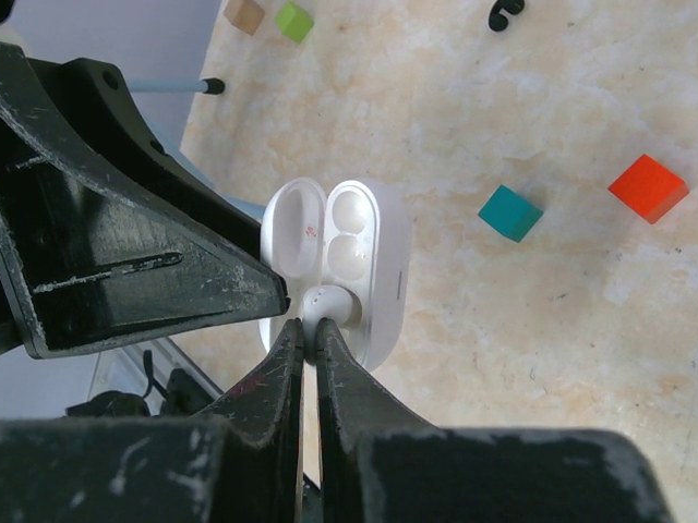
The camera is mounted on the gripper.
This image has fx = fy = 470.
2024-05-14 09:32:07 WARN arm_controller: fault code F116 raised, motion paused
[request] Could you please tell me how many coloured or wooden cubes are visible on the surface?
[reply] There are four cubes visible.
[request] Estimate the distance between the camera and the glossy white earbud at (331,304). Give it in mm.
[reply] 145
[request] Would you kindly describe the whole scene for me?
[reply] Dark gripper fingers at the bottom hold a small white piece that looks like an earbud, right beside an open white case. Another black gripper-like part reaches in from the left and appears to hold the case. Behind them is a beige, marble-patterned surface with several cubes in different colours and a small curved black object near the top.
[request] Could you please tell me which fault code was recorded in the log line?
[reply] Fault code F116
